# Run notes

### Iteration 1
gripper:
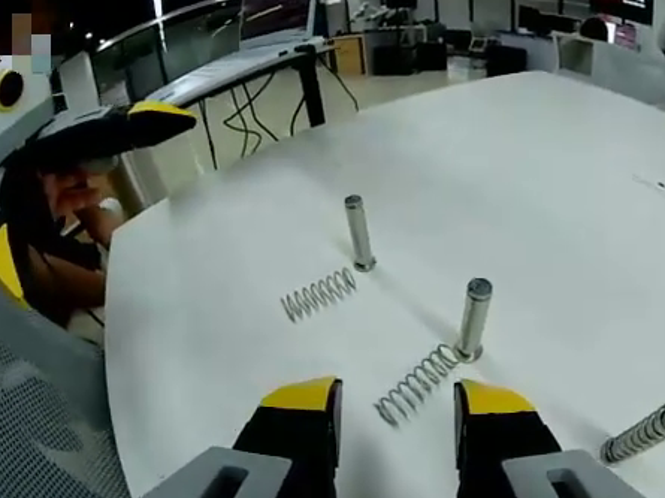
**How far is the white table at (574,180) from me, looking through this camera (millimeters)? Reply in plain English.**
It's 265 mm away.

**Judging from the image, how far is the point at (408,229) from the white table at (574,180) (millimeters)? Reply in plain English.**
Roughly 206 mm.


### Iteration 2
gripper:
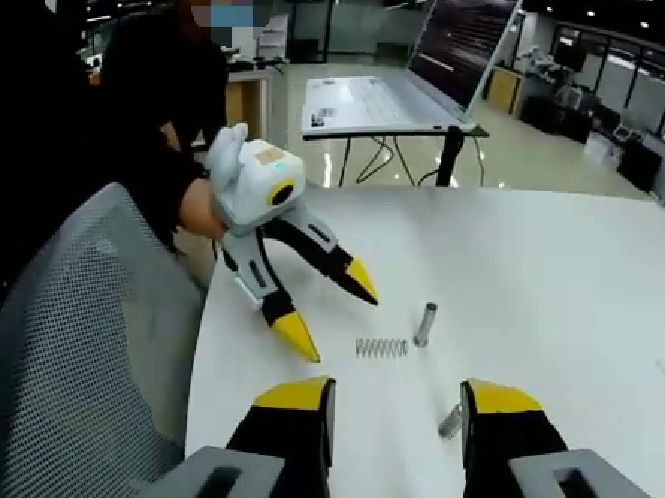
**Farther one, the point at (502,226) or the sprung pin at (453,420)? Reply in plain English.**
The point at (502,226) is more distant.

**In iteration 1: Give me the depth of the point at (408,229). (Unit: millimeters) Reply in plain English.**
257 mm or so.

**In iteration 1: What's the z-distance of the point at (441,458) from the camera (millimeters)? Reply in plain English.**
Around 122 mm.


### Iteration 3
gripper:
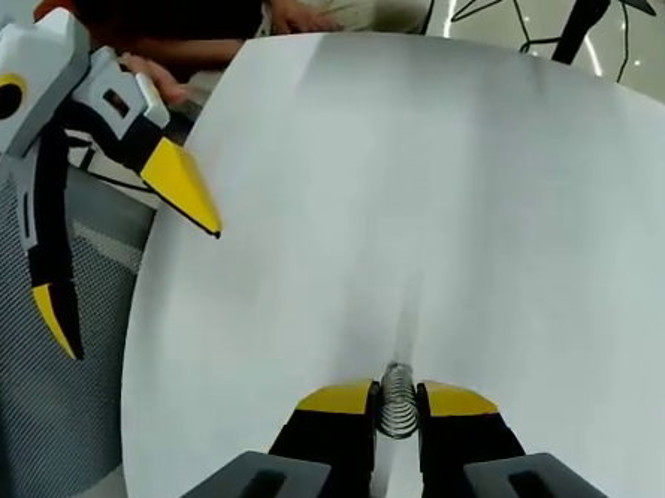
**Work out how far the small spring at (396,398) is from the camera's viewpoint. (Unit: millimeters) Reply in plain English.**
The camera is 107 mm from the small spring at (396,398).

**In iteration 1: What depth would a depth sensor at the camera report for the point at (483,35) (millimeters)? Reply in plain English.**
It's roughly 4171 mm from the lens.

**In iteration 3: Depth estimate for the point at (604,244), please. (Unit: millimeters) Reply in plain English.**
About 179 mm.

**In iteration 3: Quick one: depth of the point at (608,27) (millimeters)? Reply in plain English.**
The depth is 1181 mm.

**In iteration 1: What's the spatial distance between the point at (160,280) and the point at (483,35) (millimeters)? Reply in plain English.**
It's about 6070 mm.

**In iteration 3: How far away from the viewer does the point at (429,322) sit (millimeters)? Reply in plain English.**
Roughly 194 mm from the viewpoint.

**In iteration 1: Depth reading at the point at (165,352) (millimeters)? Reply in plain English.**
Its depth is about 211 mm.

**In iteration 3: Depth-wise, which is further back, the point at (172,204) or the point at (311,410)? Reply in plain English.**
The more distant is the point at (172,204).

